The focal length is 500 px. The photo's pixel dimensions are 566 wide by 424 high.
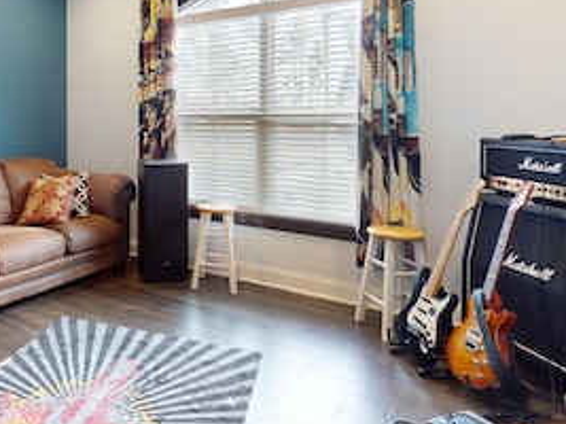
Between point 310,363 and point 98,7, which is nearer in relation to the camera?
point 310,363

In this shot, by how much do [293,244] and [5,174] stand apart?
233 centimetres

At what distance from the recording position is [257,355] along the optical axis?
2850 millimetres

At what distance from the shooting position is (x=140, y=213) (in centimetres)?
377

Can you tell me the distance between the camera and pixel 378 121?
3.46 m

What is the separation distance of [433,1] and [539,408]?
223 centimetres

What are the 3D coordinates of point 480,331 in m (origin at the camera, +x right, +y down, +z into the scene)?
(0.77, 0.50, 2.59)

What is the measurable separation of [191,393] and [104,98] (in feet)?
9.71

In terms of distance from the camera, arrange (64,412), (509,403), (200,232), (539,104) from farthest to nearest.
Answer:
(200,232) > (539,104) > (509,403) > (64,412)

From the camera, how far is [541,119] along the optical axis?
3.26 meters

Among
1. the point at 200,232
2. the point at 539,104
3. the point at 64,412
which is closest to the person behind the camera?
the point at 64,412

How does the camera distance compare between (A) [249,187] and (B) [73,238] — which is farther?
(A) [249,187]

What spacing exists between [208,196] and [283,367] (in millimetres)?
1846

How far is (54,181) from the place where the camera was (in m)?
3.65

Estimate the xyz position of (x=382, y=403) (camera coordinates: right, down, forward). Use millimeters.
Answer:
(372, 829, 2531)

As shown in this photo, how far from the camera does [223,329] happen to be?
3.13m

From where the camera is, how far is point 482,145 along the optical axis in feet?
10.1

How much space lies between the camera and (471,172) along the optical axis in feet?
11.2

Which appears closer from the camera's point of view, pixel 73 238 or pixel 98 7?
pixel 73 238

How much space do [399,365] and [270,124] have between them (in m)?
1.89

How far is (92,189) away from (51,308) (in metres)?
1.15

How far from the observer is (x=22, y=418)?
194 centimetres

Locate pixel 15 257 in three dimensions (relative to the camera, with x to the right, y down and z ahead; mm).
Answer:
(-1693, 309, 2904)
